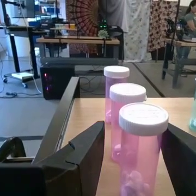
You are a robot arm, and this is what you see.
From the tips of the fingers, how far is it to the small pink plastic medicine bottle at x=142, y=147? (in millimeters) Close to 23 mm.
